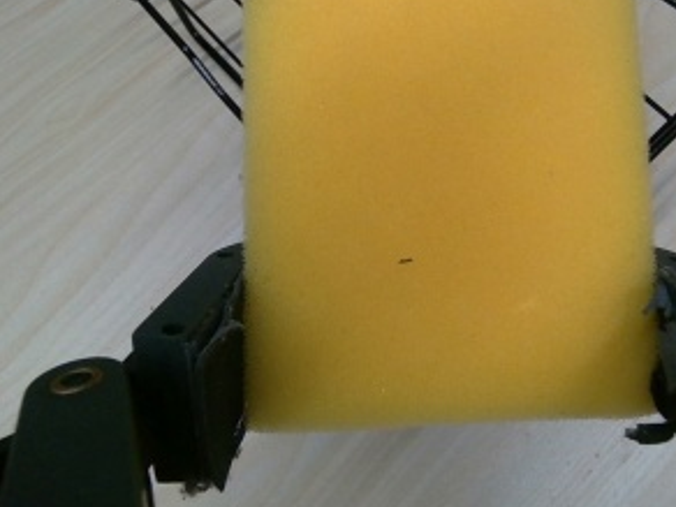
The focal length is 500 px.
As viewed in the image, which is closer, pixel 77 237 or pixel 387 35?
pixel 387 35

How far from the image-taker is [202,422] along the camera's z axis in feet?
0.234

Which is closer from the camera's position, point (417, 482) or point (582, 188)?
point (582, 188)

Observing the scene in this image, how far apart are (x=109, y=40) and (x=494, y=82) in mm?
248

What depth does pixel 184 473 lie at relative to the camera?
2.91 inches

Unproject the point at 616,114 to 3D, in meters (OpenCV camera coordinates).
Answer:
(0.045, -0.023, 0.076)

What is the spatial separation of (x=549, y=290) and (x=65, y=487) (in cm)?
6.6

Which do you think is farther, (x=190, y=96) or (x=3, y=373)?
(x=190, y=96)

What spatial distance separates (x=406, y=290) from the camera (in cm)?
7.8

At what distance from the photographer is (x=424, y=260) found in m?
0.078

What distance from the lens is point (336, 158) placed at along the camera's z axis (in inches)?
3.18

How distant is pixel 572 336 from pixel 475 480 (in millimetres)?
131

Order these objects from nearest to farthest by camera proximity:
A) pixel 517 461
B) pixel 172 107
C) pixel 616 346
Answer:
1. pixel 616 346
2. pixel 517 461
3. pixel 172 107

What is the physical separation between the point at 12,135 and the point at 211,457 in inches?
9.62

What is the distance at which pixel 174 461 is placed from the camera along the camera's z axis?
7.4cm

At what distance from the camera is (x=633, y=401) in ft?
0.243

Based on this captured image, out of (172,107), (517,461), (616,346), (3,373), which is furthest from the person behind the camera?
(172,107)

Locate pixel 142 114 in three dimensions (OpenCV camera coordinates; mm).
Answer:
(-92, -67, 252)

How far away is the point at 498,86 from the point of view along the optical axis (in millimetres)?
78

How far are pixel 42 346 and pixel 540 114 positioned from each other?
8.69 inches

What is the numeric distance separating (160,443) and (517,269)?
5.8 centimetres

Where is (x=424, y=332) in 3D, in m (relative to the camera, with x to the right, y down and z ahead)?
(0.014, 0.012, 0.077)

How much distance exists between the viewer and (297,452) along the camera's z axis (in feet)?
0.643
